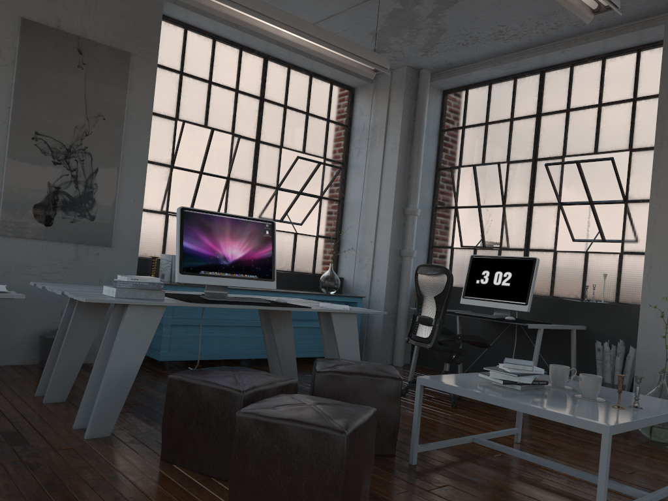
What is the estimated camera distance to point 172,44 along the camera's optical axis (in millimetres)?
5454

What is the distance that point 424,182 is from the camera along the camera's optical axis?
6575 millimetres

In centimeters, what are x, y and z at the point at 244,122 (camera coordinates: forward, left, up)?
(600, 93, 149)

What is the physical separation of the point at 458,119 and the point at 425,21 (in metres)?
1.56

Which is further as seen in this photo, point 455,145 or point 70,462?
point 455,145

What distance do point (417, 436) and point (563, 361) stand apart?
280cm

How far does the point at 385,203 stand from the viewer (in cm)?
637

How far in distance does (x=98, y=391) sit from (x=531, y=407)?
7.10ft

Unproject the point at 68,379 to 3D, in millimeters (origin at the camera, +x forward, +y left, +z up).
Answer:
(3524, 1616, -691)

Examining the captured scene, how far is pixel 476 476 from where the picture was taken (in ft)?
9.32

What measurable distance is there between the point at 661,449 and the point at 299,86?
4857 millimetres

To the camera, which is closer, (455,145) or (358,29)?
(358,29)

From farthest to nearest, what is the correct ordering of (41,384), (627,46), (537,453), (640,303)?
(627,46) → (640,303) → (41,384) → (537,453)

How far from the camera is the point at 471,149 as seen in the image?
20.9 ft

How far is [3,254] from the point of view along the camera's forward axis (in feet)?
14.3

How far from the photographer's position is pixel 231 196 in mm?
5947

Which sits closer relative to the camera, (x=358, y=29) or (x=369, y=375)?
(x=369, y=375)

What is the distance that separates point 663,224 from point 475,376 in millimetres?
2449

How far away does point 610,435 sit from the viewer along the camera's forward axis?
7.27 ft

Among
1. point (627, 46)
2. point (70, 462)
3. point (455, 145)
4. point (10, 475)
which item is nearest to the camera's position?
point (10, 475)

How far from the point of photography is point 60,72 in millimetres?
4522

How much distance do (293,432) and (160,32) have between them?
422cm

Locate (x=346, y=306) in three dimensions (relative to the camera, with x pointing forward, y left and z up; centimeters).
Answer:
(401, -8, -28)
